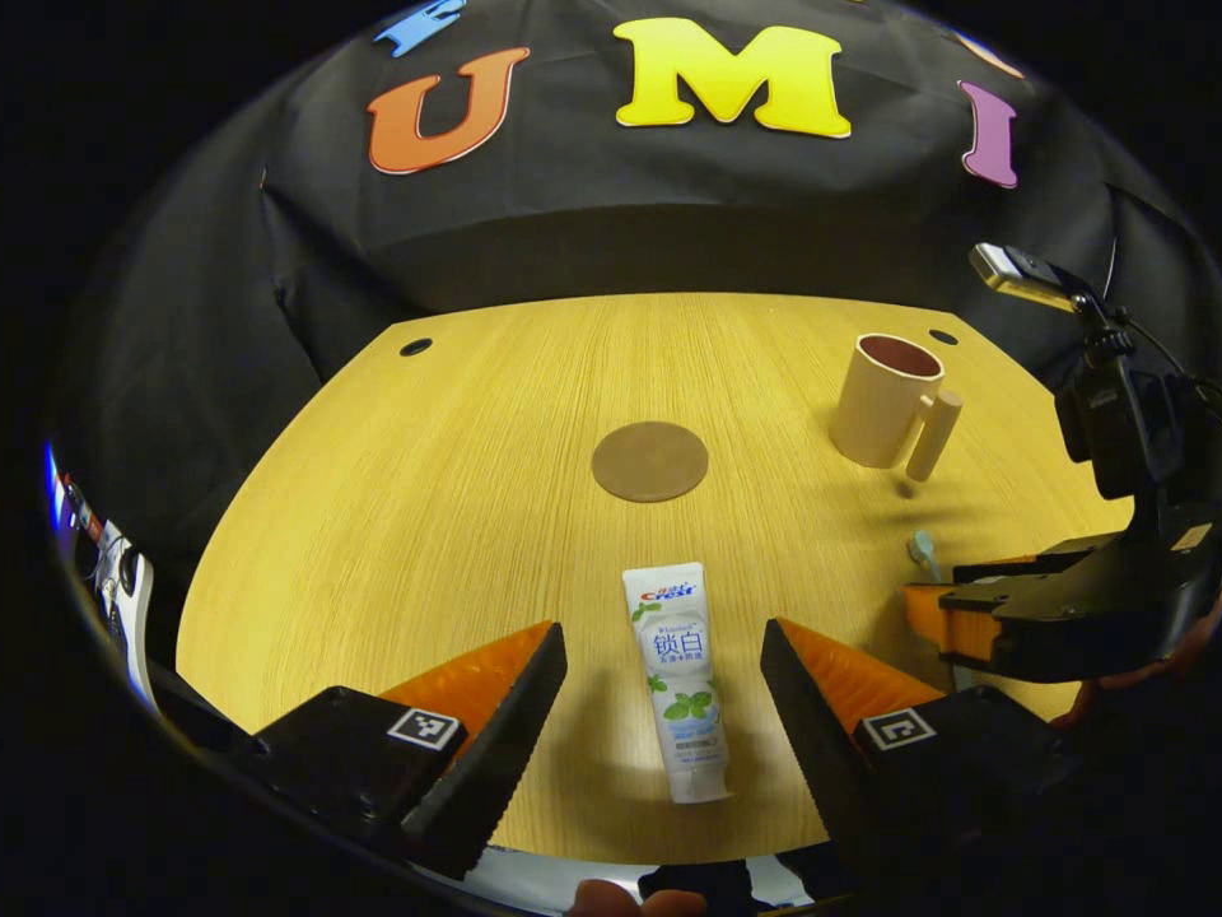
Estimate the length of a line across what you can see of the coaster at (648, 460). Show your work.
True span ≈ 8.7 cm
Opposite edges: (591, 462), (708, 462)
Span in pixels = 708 - 591 = 117 px
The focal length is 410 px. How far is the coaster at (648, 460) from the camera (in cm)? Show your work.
Distance = focal length * true span / span in pixels = 410 * 8.7 / 117 = 30.5 cm
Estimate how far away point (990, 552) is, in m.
0.23
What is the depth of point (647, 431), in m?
0.33
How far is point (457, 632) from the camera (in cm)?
19.6
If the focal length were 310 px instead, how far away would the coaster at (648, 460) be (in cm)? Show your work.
Distance = focal length * true span / span in pixels = 310 * 8.7 / 117 = 23.1 cm
